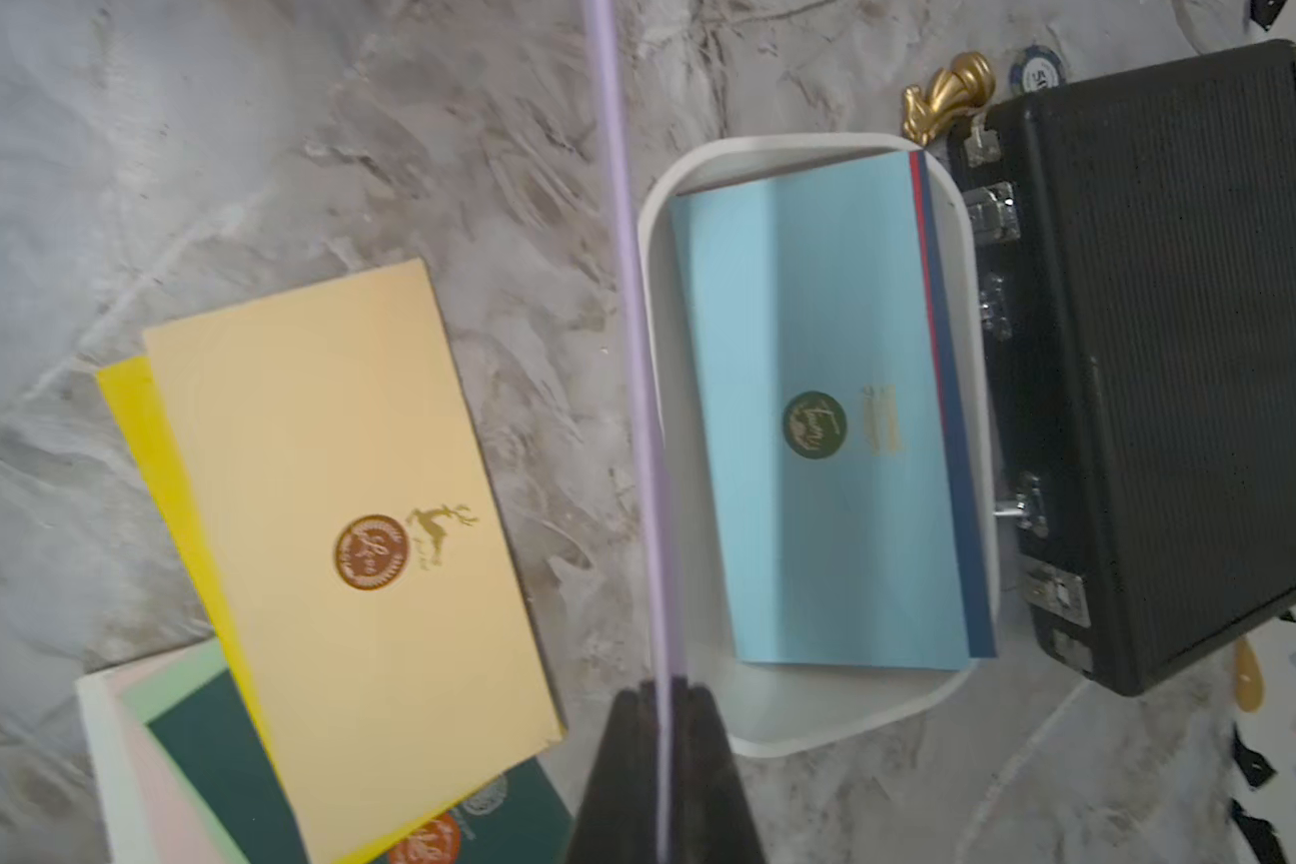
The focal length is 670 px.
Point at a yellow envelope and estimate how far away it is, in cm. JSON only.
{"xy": [355, 563], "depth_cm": 29.6}
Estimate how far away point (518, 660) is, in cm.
31.6
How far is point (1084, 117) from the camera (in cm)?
33.5
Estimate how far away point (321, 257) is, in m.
0.293
